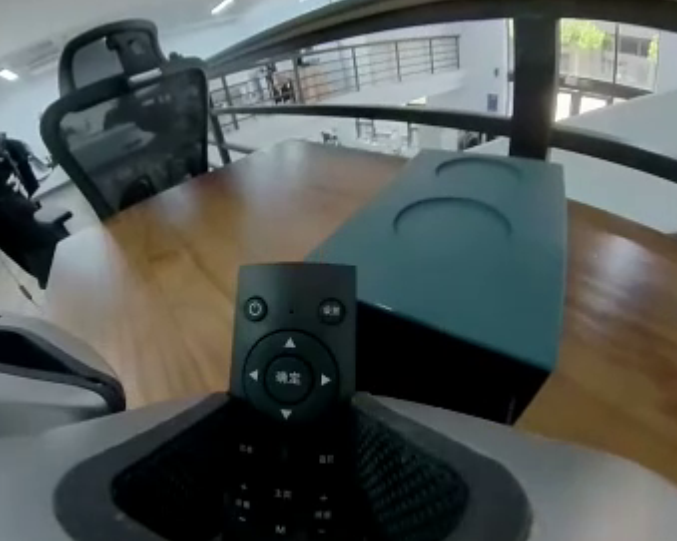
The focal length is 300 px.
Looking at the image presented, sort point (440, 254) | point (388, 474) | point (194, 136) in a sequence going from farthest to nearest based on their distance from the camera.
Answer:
point (194, 136) → point (440, 254) → point (388, 474)

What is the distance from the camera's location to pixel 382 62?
4574 mm

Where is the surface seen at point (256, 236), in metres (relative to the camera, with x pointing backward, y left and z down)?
(-0.361, 0.100, -0.042)

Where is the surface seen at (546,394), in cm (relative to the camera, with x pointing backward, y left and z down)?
(-17.7, -13.6, 8.1)

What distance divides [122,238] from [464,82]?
6.263 meters

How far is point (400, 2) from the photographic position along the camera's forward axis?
1.273 feet

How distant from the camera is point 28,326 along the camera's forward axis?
106 millimetres

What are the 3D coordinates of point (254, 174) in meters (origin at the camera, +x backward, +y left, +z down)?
(-0.544, 0.157, -0.183)

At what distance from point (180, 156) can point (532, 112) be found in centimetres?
87.7

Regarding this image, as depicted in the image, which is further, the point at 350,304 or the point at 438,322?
the point at 438,322

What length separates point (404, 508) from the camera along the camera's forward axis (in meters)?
0.071

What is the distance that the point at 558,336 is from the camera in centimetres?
12.6

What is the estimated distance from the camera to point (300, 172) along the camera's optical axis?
0.515m

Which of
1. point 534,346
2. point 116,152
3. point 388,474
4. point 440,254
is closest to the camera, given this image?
point 388,474

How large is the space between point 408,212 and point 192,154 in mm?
864

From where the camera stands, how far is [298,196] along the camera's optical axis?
0.438m

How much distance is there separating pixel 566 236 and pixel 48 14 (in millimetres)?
4662

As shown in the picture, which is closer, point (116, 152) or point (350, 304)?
point (350, 304)

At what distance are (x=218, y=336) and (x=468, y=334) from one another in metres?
0.193

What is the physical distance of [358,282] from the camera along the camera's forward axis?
0.172m

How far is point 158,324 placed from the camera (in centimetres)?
25.8

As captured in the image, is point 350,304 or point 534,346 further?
point 534,346

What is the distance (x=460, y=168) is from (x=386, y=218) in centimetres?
11.1
